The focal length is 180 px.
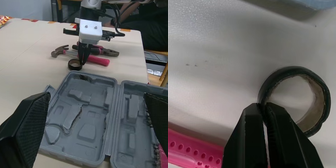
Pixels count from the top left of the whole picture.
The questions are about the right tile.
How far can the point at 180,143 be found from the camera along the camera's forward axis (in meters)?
0.097

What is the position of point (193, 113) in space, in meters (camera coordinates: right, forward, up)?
(-0.034, 0.100, -0.017)

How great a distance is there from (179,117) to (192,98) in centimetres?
1.4

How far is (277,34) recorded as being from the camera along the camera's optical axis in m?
0.091

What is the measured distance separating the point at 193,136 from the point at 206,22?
66 millimetres

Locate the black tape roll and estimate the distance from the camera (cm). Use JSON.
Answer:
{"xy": [320, 103], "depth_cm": 10.4}

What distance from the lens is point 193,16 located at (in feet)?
0.273

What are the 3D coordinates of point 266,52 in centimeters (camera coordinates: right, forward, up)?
(0.7, 9.3, 1.6)

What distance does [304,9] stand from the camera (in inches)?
3.55

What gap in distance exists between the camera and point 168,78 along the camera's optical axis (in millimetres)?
91

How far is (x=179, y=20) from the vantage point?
8.3 centimetres

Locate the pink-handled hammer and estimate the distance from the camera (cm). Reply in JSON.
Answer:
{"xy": [174, 154], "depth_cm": 9.5}

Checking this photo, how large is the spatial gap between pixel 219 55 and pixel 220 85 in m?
0.016

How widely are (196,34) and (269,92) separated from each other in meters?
0.047

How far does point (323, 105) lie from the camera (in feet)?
0.334

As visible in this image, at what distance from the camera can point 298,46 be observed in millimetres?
94
